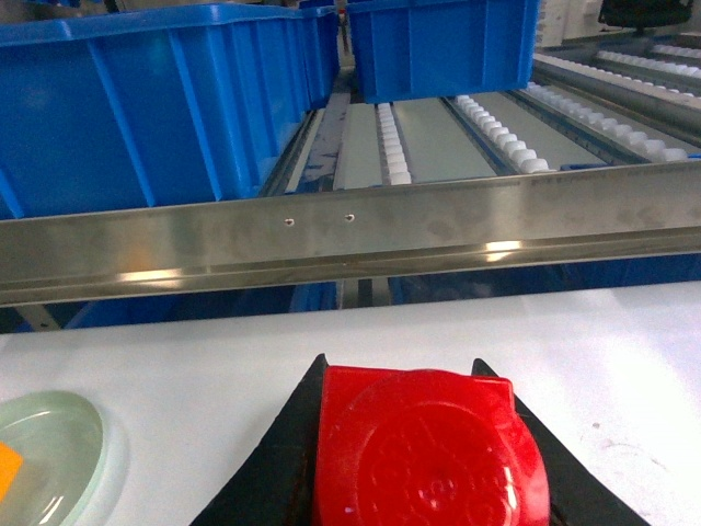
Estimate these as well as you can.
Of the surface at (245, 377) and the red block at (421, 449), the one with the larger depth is the surface at (245, 377).
